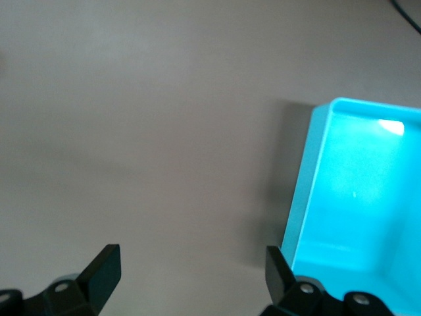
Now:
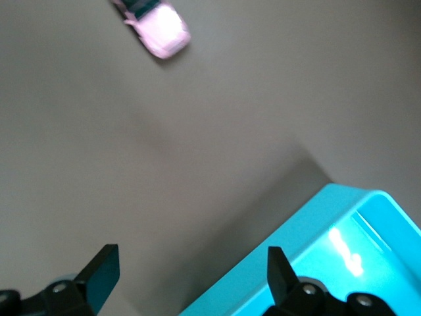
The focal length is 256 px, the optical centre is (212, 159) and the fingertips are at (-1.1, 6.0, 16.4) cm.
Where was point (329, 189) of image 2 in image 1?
[314, 113]
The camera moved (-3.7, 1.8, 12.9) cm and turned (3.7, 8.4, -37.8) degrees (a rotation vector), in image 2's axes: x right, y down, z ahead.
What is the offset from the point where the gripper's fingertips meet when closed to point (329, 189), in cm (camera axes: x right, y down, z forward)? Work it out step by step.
Match in image 1: (314, 113)
Lens distortion: small
Without the rotation = (314, 113) rotated by (-3.7, -8.4, 37.8) degrees = (276, 187)
Disparity in x = 276 - 329 = -53 px
Pixels from centre = 276 - 212 = 64 px
Depth = (focal length * move right - pixels from centre * move ahead) / disparity = (256 * (-3.7) - 64 * 12.9) / (-53) = (-947.2 - 825.6) / (-53) = -1772.8 / (-53) = 33.4 cm
Right of the camera: about 15.4 cm
Down from the camera: about 4.0 cm
From the fingertips = (right, down, depth) - fingertips = (15.4, 4.0, 33.4) - (-1.1, 6.0, 16.4) = (16.5, -2.0, 17.0) cm
Would the fingertips close on that exact spot? no
